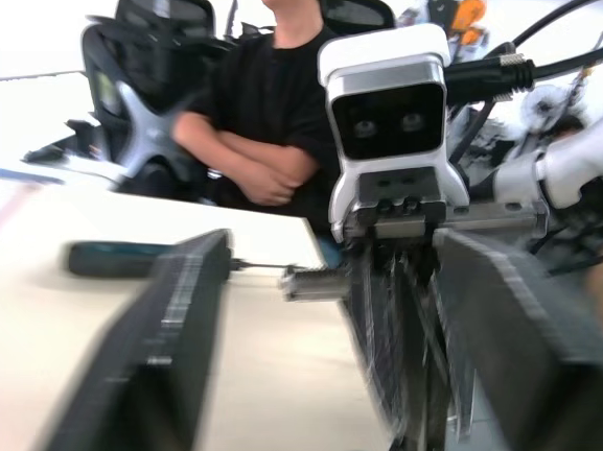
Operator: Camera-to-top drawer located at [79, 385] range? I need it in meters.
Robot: not in frame
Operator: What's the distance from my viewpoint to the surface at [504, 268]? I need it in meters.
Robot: 0.072
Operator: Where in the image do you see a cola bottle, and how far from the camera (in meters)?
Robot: not in this picture
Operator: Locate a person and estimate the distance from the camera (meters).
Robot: [273, 124], 0.912m
